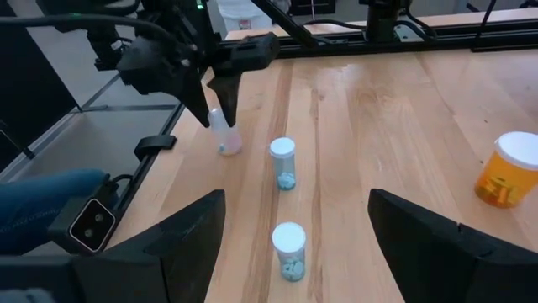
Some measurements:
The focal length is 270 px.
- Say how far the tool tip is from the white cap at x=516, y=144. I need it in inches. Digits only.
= 10.0
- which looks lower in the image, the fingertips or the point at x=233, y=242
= the point at x=233, y=242
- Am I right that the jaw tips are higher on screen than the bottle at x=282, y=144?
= no
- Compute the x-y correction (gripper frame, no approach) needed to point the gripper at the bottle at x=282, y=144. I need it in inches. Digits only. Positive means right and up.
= (0.1, -1.4)
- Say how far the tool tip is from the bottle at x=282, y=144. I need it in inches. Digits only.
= 7.1
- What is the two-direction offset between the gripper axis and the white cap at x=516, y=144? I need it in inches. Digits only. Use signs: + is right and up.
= (8.4, -0.9)
